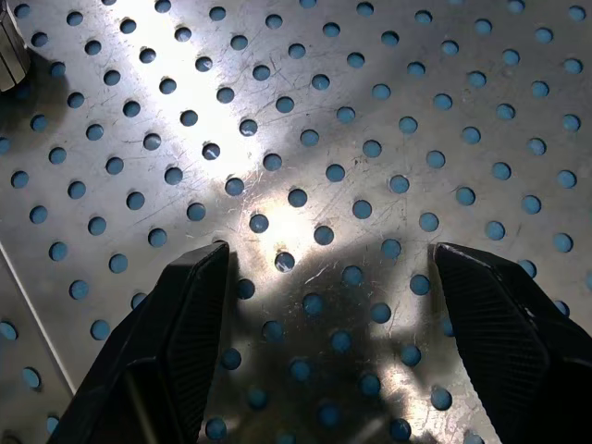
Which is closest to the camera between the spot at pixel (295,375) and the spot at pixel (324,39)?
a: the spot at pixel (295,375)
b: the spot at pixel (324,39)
a: the spot at pixel (295,375)
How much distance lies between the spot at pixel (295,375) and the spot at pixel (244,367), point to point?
1.5 centimeters
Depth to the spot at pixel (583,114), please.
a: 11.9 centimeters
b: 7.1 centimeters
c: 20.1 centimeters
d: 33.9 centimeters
a: 11.9 centimeters
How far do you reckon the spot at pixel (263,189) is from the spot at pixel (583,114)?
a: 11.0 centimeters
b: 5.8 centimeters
a: 11.0 centimeters
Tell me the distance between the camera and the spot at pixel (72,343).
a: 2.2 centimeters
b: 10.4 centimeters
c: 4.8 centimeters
b: 10.4 centimeters
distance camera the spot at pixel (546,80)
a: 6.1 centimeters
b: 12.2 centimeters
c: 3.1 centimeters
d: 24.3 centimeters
b: 12.2 centimeters
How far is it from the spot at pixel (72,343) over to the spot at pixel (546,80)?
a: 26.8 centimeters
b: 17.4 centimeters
b: 17.4 centimeters
